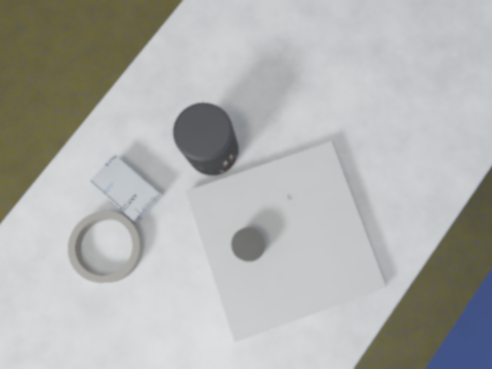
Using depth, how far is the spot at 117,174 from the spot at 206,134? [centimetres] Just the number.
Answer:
15.5
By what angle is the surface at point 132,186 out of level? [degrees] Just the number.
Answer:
0
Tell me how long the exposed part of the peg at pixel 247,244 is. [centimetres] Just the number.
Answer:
3.2
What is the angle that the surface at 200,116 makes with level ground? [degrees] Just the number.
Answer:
0
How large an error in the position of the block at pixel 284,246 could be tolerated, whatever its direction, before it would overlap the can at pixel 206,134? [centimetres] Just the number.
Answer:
0.9
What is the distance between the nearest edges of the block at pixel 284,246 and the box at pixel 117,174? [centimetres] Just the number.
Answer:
3.3
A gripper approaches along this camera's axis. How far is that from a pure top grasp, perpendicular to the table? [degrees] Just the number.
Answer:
10
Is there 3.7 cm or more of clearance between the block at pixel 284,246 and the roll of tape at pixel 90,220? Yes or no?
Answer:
Yes.
